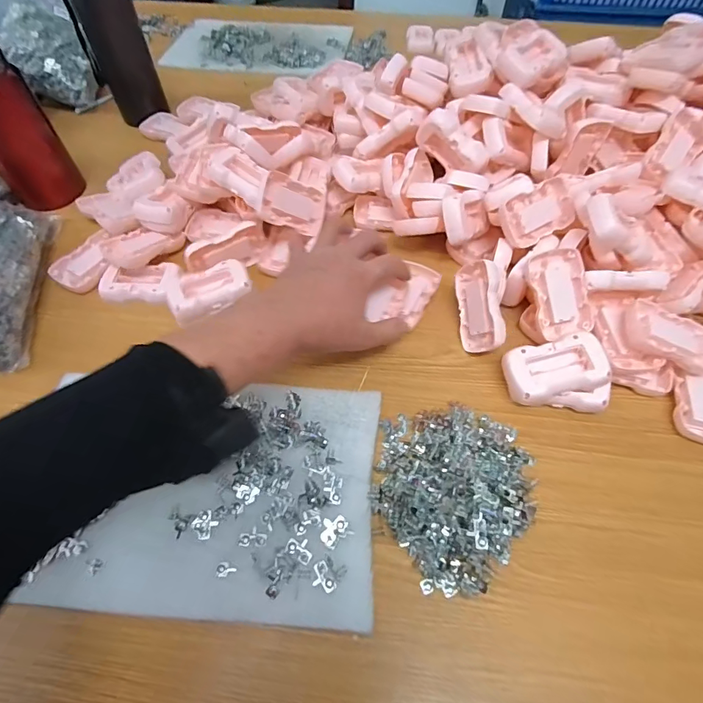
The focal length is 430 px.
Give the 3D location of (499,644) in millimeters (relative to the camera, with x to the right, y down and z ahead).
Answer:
(105, 206, 313)

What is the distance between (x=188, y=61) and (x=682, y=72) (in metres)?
0.79

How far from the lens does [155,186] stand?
52.8cm

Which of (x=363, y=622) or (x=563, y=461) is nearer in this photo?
(x=363, y=622)

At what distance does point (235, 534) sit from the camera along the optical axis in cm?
34.3

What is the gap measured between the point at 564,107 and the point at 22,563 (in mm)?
673

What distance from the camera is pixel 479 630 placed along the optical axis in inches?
12.48

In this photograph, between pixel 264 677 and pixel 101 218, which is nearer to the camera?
pixel 264 677

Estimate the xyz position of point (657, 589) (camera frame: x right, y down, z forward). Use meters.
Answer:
(0.242, 0.187, 0.346)

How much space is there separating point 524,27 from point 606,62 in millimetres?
117

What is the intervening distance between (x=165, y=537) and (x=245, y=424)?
10.8cm

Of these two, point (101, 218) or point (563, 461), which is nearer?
point (563, 461)

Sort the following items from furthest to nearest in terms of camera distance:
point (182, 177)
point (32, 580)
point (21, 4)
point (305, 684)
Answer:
point (21, 4), point (182, 177), point (32, 580), point (305, 684)

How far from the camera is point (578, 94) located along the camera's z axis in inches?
19.87

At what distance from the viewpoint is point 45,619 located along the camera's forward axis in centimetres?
30.1

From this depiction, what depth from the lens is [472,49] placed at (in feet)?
1.80

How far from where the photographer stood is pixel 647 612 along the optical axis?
335 millimetres

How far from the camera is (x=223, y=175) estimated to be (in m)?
0.47

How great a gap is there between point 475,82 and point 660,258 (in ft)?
1.01

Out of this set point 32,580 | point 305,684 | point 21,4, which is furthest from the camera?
point 21,4

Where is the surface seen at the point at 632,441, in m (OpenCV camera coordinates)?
(0.260, 0.082, 0.399)

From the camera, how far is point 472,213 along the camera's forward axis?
495 millimetres

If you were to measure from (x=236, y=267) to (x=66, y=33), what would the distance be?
2.018 ft
